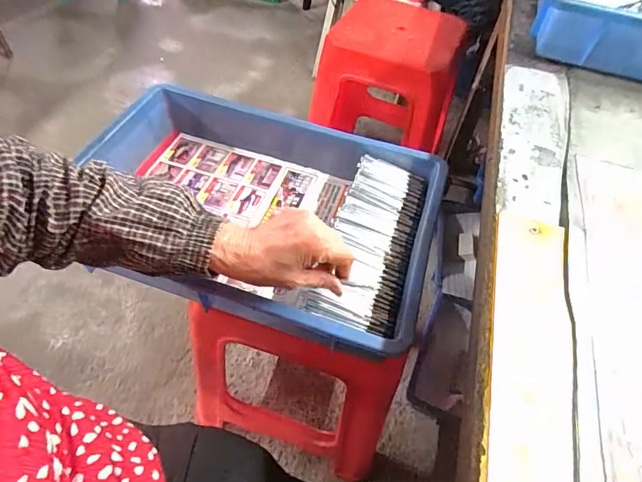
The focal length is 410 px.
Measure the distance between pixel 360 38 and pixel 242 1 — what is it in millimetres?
1371

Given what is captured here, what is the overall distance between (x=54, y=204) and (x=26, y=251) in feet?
0.159

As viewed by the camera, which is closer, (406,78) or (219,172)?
(219,172)

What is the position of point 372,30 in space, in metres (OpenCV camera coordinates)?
(0.116, -0.472, 0.920)

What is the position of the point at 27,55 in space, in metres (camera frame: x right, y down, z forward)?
(-1.131, -0.715, 1.581)

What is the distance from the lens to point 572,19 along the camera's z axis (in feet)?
1.627

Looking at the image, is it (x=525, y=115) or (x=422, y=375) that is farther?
(x=422, y=375)

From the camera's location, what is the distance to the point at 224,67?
5.262 ft

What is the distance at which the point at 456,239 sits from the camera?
116.6cm

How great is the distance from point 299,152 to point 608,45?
1.350 feet

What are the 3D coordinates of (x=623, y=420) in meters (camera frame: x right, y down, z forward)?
(0.195, 0.116, 0.264)

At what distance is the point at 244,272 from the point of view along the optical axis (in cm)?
34.9

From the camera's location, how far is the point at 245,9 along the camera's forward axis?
6.432 feet

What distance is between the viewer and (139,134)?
0.597 m

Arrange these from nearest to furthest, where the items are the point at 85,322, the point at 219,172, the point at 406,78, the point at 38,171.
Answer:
the point at 38,171, the point at 219,172, the point at 406,78, the point at 85,322

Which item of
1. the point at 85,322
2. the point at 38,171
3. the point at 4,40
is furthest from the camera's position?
the point at 4,40

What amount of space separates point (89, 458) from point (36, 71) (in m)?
1.754

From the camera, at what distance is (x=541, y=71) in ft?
1.731

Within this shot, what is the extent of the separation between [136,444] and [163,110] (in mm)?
456

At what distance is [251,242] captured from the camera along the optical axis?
351 millimetres

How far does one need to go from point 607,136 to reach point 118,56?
1.782 meters

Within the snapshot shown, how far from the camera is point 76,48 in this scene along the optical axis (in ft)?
5.635

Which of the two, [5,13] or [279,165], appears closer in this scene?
[279,165]
